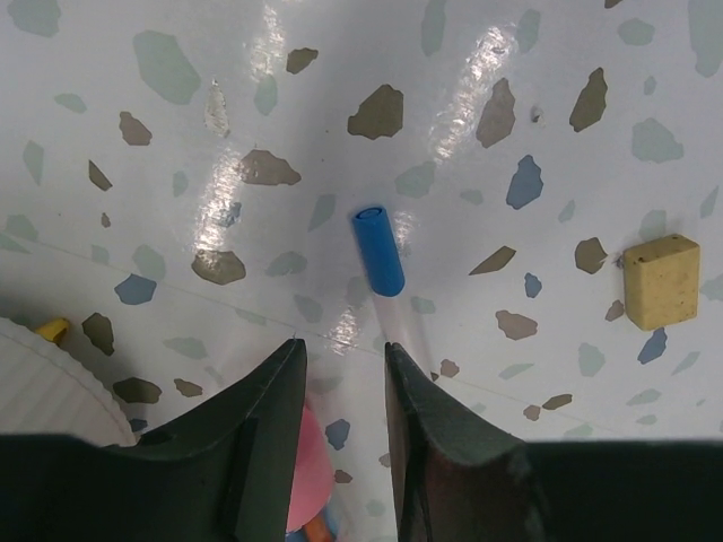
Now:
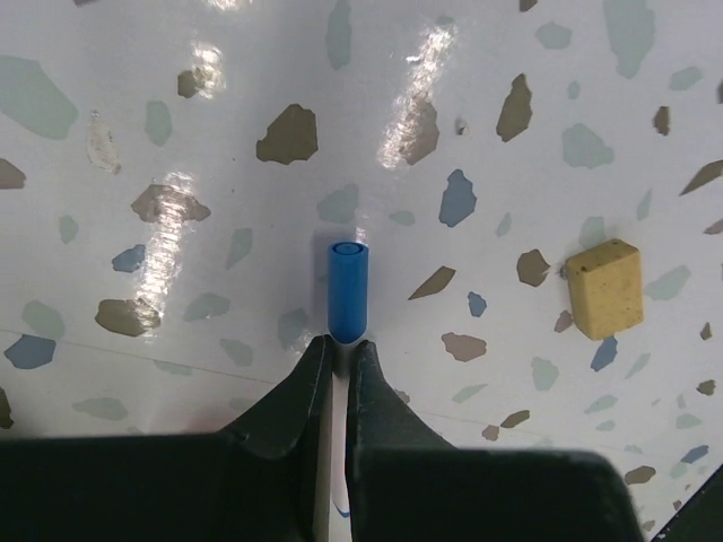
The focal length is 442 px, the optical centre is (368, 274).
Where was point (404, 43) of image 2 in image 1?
[492, 34]
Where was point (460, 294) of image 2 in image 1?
[517, 274]
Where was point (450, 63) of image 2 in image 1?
[532, 55]
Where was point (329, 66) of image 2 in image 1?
[421, 51]
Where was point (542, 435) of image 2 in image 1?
[582, 421]
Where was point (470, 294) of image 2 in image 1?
[527, 275]
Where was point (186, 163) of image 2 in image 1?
[286, 132]
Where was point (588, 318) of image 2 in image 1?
[640, 308]
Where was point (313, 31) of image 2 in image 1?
[411, 18]
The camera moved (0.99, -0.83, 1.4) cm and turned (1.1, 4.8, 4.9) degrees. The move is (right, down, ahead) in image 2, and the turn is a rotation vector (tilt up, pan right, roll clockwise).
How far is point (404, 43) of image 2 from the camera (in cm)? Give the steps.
In image 1: (492, 34)
Lens distortion: small
Without the rotation = (492, 34) rotated by (-1.1, -4.8, -4.9) degrees = (432, 41)
Disparity in x = 432 - 404 = 28 px
Pixels from centre = 432 - 368 = 64 px
Depth = (focal length × move right - pixels from centre × move ahead) / disparity = (442 × 0.99 - 64 × 1.4) / 28 = (437.58 - 89.6) / 28 = 347.98 / 28 = 12.4 cm
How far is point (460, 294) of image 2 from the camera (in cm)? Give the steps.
In image 1: (517, 274)
Lens distortion: small
Without the rotation = (517, 274) rotated by (-1.1, -4.8, -4.9) degrees = (477, 272)
Disparity in y = 272 - 294 = -22 px
Pixels from centre = 272 - 274 = -2 px
Depth = (focal length × move down - pixels from centre × move ahead) / disparity = (442 × (-0.83) - (-2) × 1.4) / (-22) = (-366.86 - (-2.8)) / (-22) = -364.06 / (-22) = 16.5 cm
